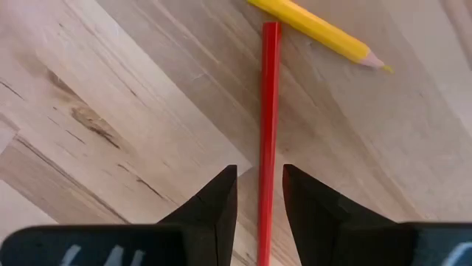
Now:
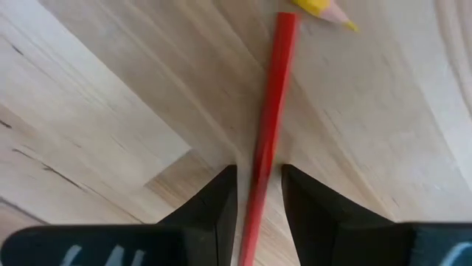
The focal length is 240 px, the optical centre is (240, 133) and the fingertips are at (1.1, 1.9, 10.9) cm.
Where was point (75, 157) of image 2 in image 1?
[161, 171]
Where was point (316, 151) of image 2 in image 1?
[359, 171]
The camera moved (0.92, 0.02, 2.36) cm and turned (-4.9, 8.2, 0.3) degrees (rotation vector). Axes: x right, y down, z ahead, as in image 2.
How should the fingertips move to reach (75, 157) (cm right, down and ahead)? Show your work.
Match in image 1: (161, 171)
Lens distortion: small
With the camera's turn undone = (161, 171) rotated by (4.9, -8.2, -0.3) degrees = (122, 152)
Shift in x = 122 - 75 = 47 px
Pixels from centre = 122 - 240 = -118 px
Depth = (focal length · move right - pixels from centre · move ahead) / shift = (240 · 0.92 - (-118) · 2.36) / 47 = (220.8 - (-278.48)) / 47 = 499.28 / 47 = 10.6 cm
Right of the camera = (x - centre x) · depth / focal length = (75 - 240) · 10.6 / 240 = -7.3 cm
Down from the camera = (y - centre y) · depth / focal length = (157 - 133) · 10.6 / 240 = 1.1 cm
From the fingertips = (right, down, depth) - fingertips = (-7.3, 1.1, 10.6) - (1.1, 1.9, 10.9) = (-8.4, -0.8, -0.3) cm
Between the fingers? no
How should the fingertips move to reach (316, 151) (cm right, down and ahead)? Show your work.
Match in image 1: (359, 171)
Lens distortion: small
With the camera's turn undone = (359, 171) rotated by (4.9, -8.2, -0.3) degrees = (318, 148)
Shift in y = 148 - 151 = -3 px, too small to triangulate
Depth by eye ≈ 10.3 cm
Right of the camera = (x - centre x) · depth / focal length = (316 - 240) · 10.3 / 240 = 3.3 cm
Down from the camera = (y - centre y) · depth / focal length = (151 - 133) · 10.3 / 240 = 0.8 cm
From the fingertips = (right, down, depth) - fingertips = (3.3, 0.8, 10.3) - (1.1, 1.9, 10.9) = (2.2, -1.1, -0.6) cm
Between the fingers? maybe
